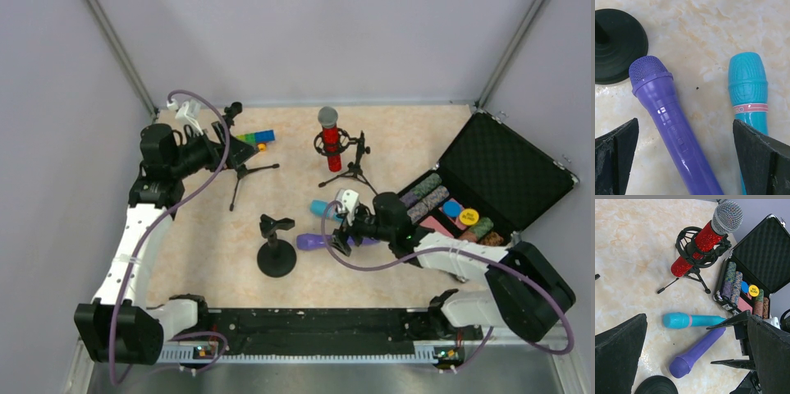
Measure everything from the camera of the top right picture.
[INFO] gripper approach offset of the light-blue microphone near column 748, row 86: 53 millimeters
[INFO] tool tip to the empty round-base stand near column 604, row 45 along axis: 120 millimeters
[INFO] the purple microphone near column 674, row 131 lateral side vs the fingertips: left
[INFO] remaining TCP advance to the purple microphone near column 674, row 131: 14 millimeters
